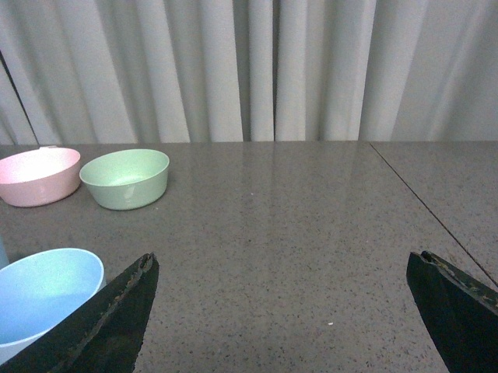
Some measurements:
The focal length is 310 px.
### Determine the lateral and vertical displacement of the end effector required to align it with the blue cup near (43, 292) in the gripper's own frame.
Left by 6.3 in, down by 4.2 in.

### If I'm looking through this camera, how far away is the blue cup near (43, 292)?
8.8 in.

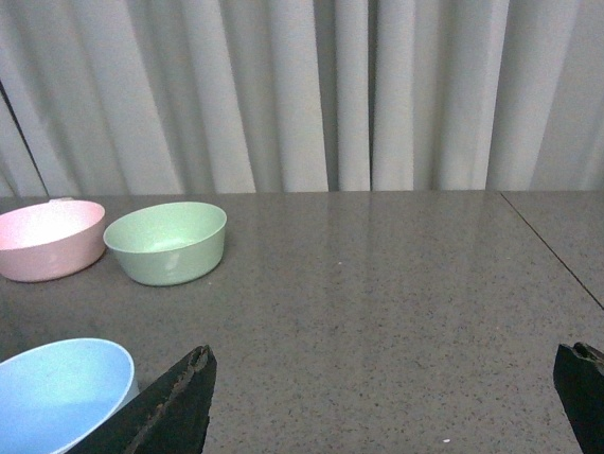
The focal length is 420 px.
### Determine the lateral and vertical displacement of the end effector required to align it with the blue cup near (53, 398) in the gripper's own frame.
Left by 6.3 in, down by 4.2 in.

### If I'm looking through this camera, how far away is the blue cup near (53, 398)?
8.8 in.

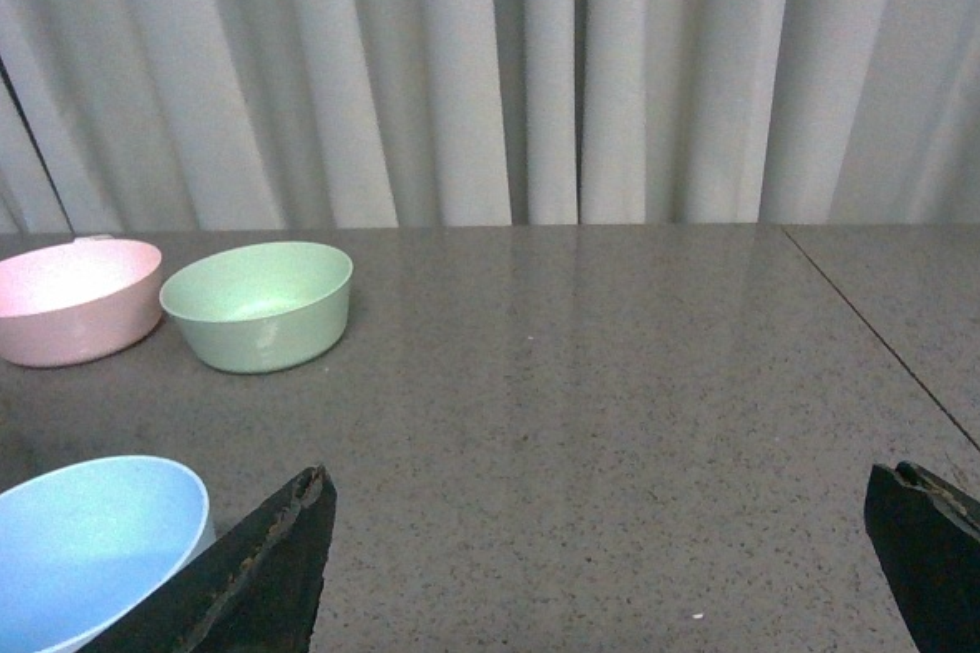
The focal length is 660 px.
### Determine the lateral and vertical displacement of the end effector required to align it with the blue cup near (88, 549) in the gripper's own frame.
Left by 6.3 in, down by 4.2 in.

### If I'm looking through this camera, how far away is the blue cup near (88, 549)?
8.8 in.

